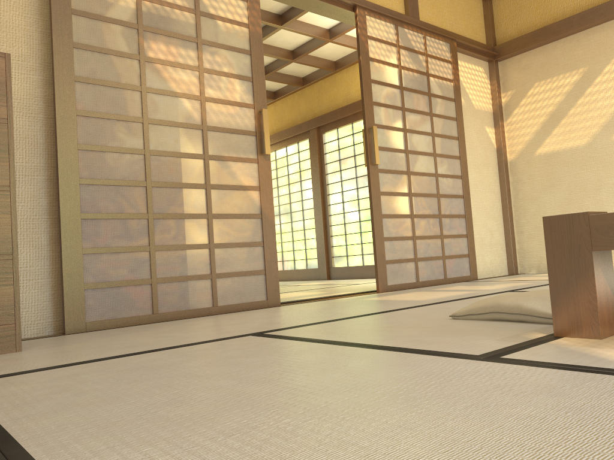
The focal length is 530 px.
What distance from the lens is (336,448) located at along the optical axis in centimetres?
75

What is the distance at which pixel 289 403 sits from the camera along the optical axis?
1011 mm

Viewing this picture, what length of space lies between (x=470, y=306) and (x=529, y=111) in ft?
12.9

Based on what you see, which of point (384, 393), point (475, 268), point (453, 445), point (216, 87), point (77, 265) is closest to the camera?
point (453, 445)

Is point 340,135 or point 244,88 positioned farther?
point 340,135

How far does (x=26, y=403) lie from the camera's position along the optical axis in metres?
1.17

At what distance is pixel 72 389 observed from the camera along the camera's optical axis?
1.29m

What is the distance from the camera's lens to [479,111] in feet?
17.6

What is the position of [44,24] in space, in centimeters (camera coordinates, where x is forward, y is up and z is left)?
(279, 108, 138)

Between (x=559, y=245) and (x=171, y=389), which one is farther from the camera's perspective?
(x=559, y=245)

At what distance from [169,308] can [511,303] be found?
1.85 metres

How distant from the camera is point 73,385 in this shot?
1332mm

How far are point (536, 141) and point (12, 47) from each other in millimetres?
4572

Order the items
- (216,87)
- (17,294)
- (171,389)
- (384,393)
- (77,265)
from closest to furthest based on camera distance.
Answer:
(384,393), (171,389), (17,294), (77,265), (216,87)

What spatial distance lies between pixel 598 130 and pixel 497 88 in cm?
110

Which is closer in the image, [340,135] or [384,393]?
[384,393]

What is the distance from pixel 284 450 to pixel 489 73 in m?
5.52

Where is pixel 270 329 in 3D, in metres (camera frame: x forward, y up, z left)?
(2.20, -0.41, 0.15)

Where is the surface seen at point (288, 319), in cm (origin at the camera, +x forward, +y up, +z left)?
(255, -43, 9)

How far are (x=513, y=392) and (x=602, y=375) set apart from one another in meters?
0.22

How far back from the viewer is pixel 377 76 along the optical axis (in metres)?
4.28

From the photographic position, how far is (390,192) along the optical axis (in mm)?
4242

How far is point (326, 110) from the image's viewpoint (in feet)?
25.1
